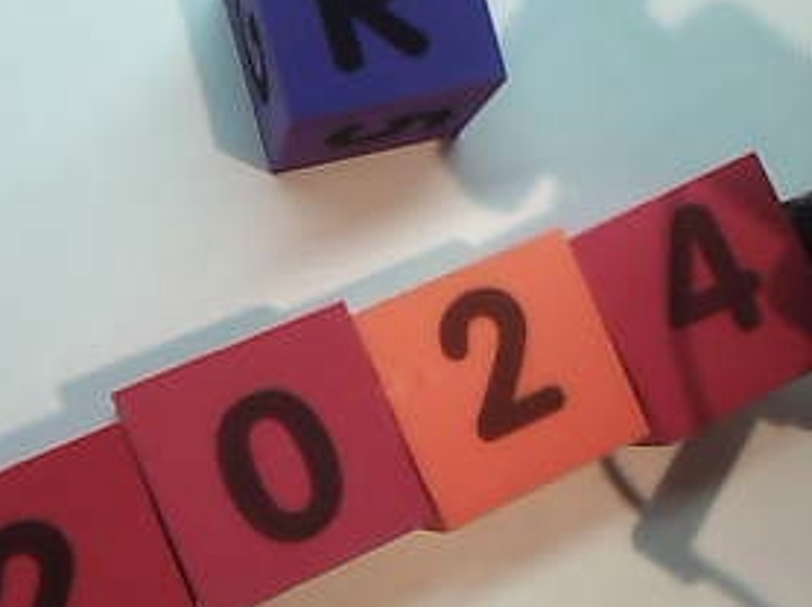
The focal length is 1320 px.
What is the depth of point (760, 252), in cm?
30.1
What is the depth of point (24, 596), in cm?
25.3
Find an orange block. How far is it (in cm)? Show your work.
Location: (509, 389)
Edge pixels: (458, 273), (547, 479)
Size in pixels = sqrt((547 - 458)**2 + (479 - 273)**2) = 224 px
Real size ~ 4.8 cm
Depth = focal length * real size / size in pixels = 1320 * 4.8 / 224 = 28.3 cm
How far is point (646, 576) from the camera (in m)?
0.334
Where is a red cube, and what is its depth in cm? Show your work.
Location: (705, 281)
Edge pixels: (657, 199), (753, 400)
Size in pixels = sqrt((753 - 657)**2 + (400 - 199)**2) = 223 px
Real size ~ 4.9 cm
Depth = focal length * real size / size in pixels = 1320 * 4.9 / 223 = 29.0 cm
